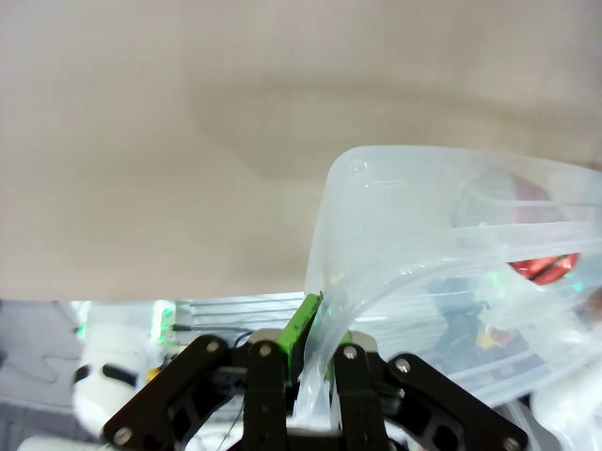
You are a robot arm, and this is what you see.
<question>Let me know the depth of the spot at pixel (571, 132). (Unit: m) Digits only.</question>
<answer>0.339</answer>
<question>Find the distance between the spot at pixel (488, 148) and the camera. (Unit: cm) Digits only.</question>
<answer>33.5</answer>
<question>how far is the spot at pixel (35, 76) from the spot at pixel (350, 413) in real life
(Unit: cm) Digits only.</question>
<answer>33.3</answer>
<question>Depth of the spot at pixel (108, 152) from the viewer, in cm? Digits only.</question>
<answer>27.0</answer>
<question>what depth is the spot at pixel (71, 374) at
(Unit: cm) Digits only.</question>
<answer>190.6</answer>
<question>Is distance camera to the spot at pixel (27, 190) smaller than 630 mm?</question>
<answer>Yes</answer>
